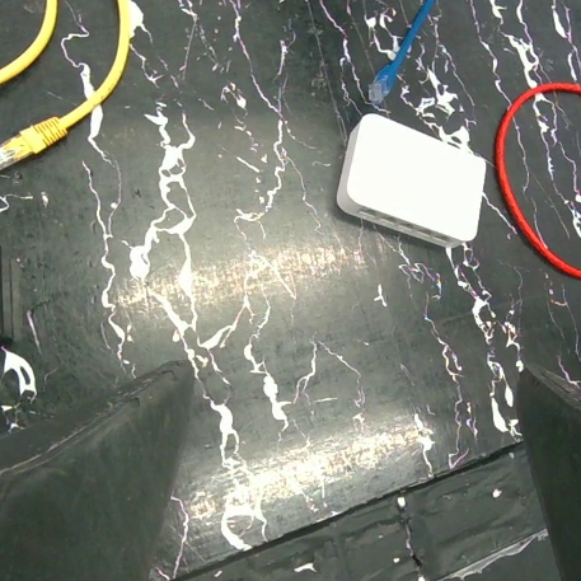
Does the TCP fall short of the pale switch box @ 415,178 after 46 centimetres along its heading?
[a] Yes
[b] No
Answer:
b
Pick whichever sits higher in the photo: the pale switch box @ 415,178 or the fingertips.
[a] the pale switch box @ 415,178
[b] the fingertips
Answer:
a
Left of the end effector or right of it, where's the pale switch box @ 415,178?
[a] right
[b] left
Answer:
a
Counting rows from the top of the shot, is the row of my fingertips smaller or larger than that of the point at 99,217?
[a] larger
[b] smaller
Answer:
a
